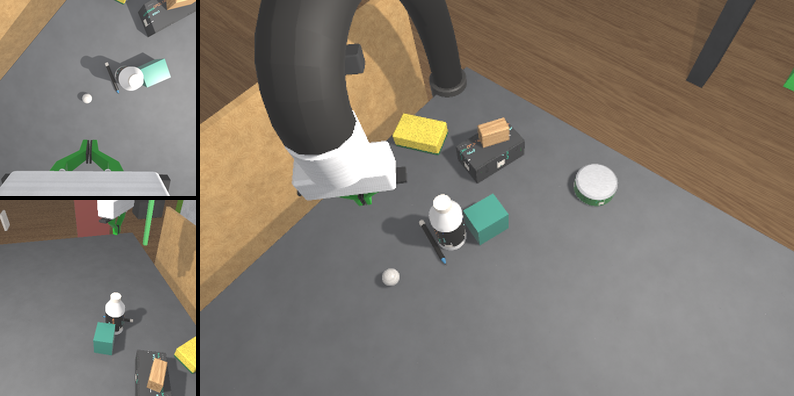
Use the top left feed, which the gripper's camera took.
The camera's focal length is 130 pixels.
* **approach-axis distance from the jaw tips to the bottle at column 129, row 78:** 14.2cm.
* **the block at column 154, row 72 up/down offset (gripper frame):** Up by 6.5cm.
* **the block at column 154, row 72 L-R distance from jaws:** Right by 16.0cm.
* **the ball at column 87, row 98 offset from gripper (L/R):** Left by 2.5cm.
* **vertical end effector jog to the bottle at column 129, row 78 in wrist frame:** Up by 5.8cm.
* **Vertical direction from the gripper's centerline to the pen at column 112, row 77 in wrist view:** Up.
